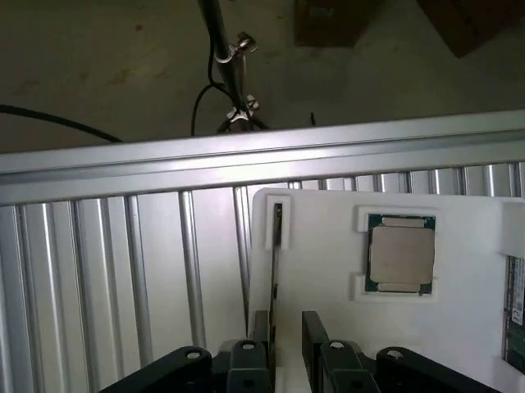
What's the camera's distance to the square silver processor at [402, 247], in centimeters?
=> 21.3 centimeters
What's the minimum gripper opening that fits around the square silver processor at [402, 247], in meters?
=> 0.042 meters
